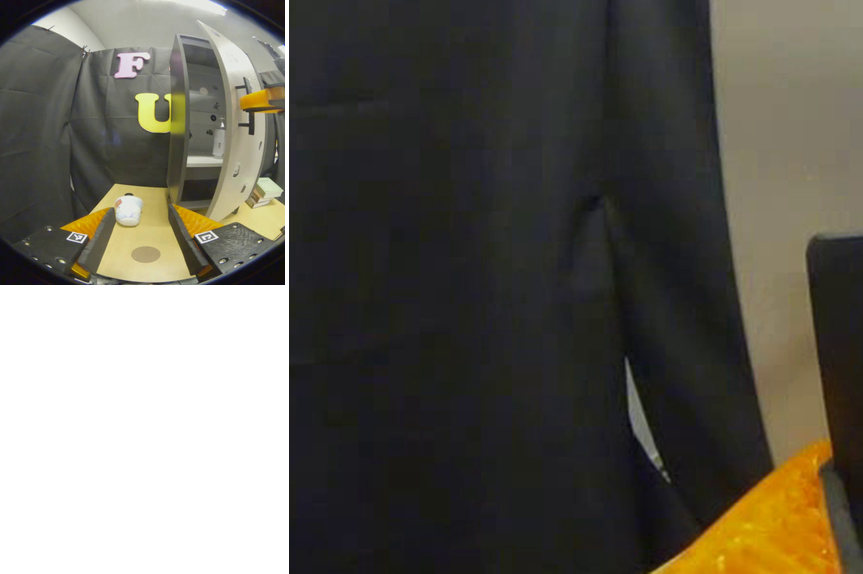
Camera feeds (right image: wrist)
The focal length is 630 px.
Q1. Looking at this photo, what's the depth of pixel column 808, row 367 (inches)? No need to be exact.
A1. 5

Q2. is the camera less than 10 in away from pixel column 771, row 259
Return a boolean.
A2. true

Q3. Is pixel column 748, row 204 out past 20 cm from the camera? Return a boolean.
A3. false

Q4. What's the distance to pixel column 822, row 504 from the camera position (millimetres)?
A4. 103

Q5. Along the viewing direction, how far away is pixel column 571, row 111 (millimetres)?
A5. 537

